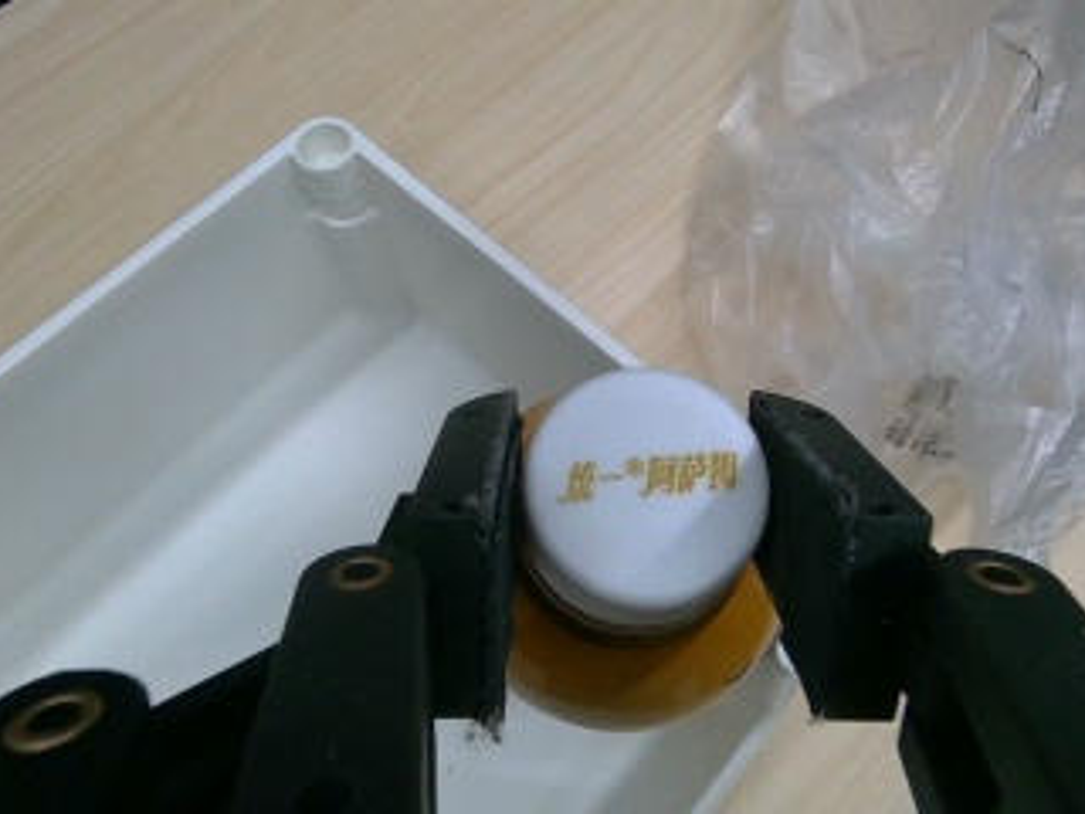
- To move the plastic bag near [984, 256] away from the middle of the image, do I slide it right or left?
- right
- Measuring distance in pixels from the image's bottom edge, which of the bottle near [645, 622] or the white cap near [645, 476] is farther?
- the white cap
